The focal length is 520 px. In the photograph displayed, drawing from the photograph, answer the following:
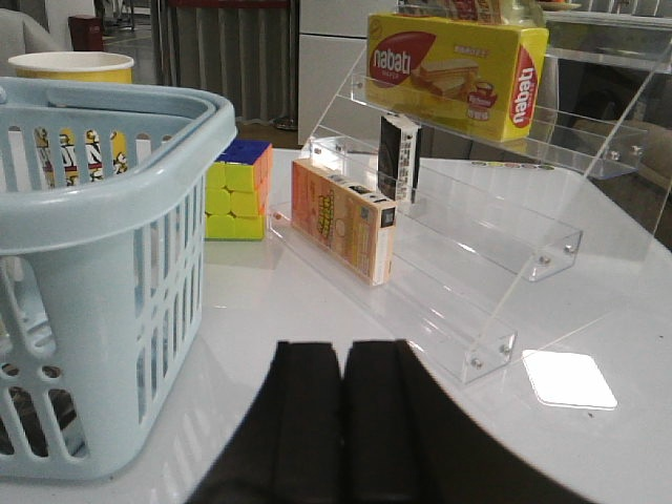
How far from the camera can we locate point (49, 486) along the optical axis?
0.951 feet

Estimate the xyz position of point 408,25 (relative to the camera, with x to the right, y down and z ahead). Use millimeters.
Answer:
(73, -204, 496)

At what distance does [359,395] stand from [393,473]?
0.061ft

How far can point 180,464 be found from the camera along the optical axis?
1.016 feet

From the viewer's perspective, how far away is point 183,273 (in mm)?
332

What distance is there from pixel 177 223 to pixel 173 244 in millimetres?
14

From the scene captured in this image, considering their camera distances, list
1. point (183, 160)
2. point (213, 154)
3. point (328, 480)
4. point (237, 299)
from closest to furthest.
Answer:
1. point (328, 480)
2. point (183, 160)
3. point (213, 154)
4. point (237, 299)

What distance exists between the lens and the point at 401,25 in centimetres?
50.4

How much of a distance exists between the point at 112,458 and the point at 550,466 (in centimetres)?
25.7

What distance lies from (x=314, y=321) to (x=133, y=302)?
0.700ft

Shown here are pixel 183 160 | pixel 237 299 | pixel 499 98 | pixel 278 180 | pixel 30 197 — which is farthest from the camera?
pixel 278 180

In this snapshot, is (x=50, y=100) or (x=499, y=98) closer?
(x=50, y=100)

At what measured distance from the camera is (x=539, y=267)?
0.370 metres

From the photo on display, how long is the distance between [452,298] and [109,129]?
12.77 inches

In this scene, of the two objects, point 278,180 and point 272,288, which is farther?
point 278,180

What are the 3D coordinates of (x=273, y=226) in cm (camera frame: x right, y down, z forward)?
(-6.9, -1.6, 59.8)

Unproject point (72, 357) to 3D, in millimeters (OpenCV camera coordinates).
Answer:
(-119, 54, 239)

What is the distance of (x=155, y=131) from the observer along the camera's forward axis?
1.241 ft

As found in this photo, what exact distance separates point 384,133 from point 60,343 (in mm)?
341

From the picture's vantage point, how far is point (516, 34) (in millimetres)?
405

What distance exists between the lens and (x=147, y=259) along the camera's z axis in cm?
25.6

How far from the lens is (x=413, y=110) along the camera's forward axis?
520 mm
